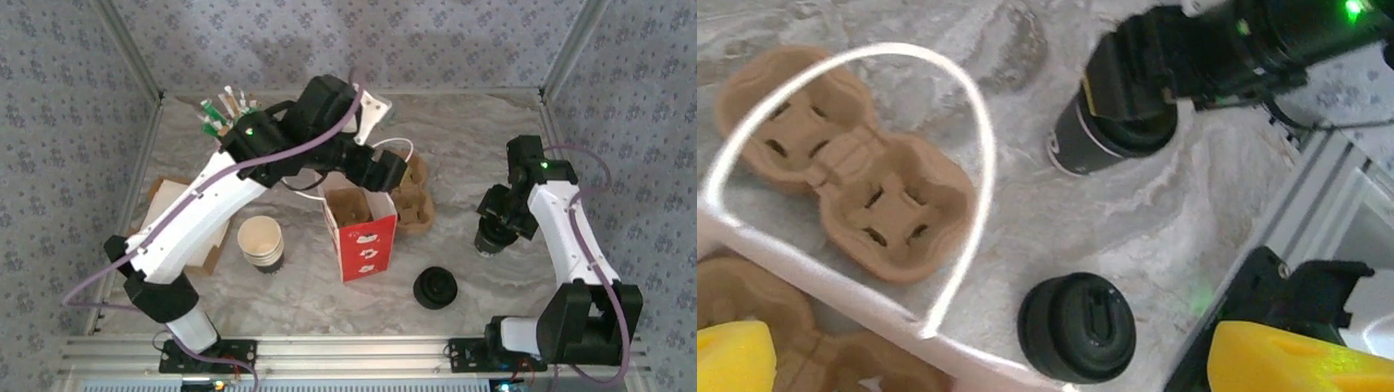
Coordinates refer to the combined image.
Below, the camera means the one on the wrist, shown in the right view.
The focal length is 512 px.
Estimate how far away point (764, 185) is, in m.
0.44
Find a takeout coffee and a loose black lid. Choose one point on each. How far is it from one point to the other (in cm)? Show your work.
Takeout coffee: pixel (1088, 142), depth ≈ 42.8 cm
Loose black lid: pixel (1077, 327), depth ≈ 40.5 cm
Difference across the image ≈ 14.8 cm
Depth difference = 42.8 - 40.5 = 2.3 cm
Distance = sqrt(difference across the image^2 + depth difference^2) = sqrt(14.8^2 + 2.3^2) = 15.0 cm
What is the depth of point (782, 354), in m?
0.37
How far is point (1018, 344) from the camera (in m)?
0.45
